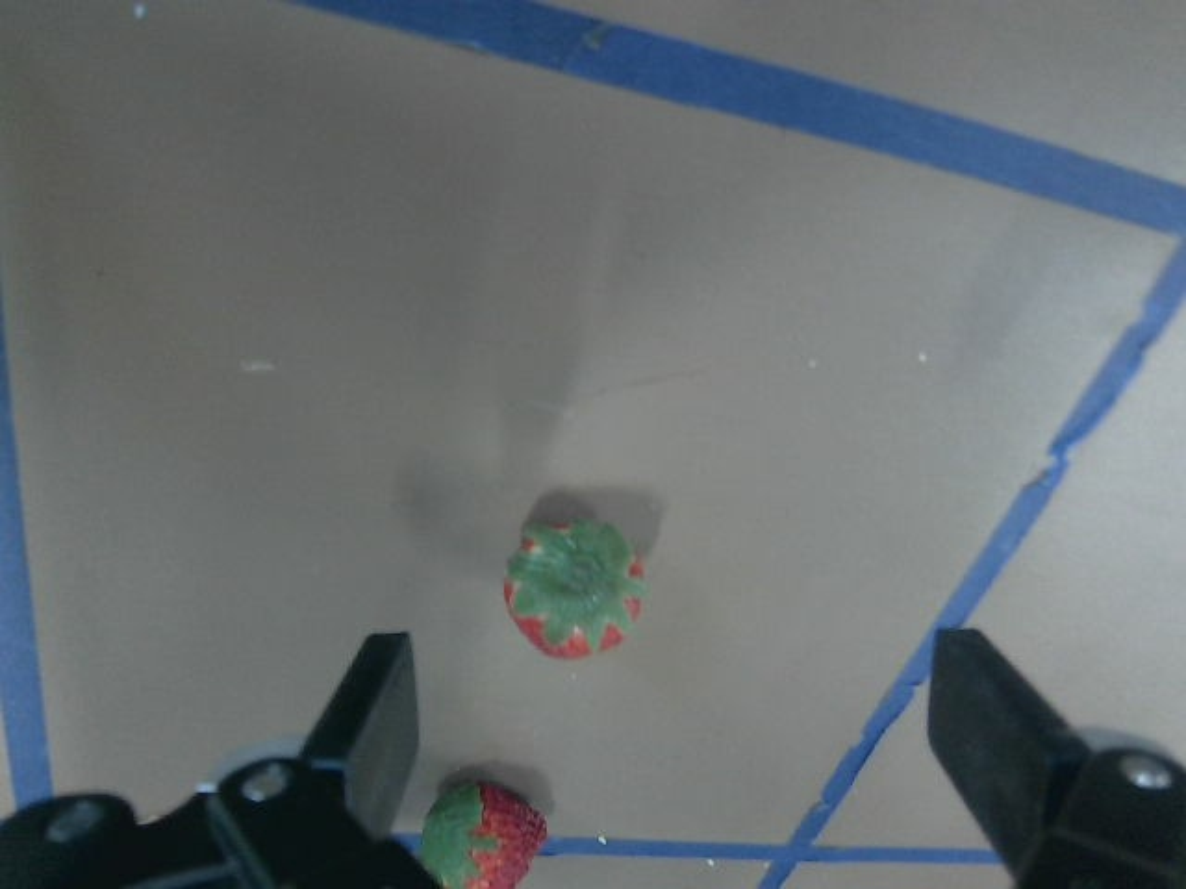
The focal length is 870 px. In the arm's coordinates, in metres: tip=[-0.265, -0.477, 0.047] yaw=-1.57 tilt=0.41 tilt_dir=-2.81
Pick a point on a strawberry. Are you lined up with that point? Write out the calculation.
Strawberry: pixel (484, 838)
Where the gripper would land: (628, 483)
Offset right in the image ≈ -0.045 m
Offset up in the image ≈ -0.102 m
Image right, in the arm's axes = (cos(yaw), sin(yaw)) = (cos(-1.57), sin(-1.57)) = (0.001, -1.000)
Image up, in the arm's axes = (-sin(yaw), cos(yaw)) = (1.000, 0.001)
Move = offset right · image right + offset up · image up = -0.045 · (0.001, -1.000) + (-0.102) · (1.000, 0.001) = (-0.102, 0.045) m
Target = tip + move = (-0.265, -0.477) + (-0.102, 0.045) = (-0.367, -0.432) m
Distance to move = √((-0.102)² + 0.045²) = 0.111 m
Lined up (within 0.02 m)? 0.111 ≥ 0.02, so no
